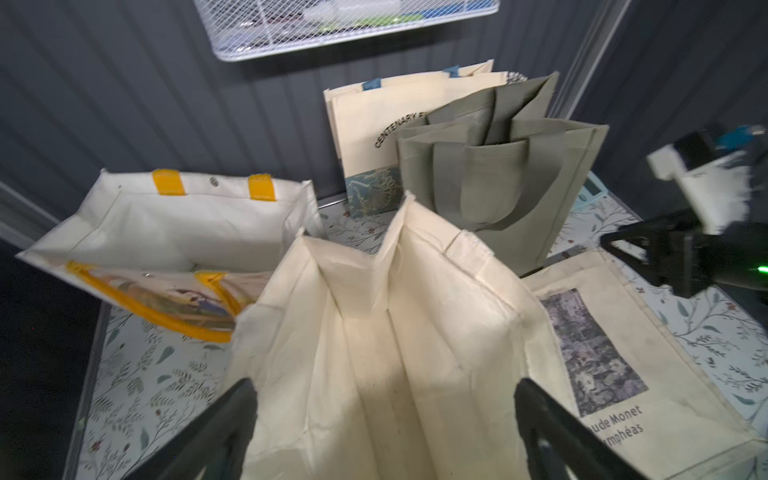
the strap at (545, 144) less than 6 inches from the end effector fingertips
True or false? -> False.
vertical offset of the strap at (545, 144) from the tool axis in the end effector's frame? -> 1.5 inches up.
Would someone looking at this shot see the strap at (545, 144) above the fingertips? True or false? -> True.
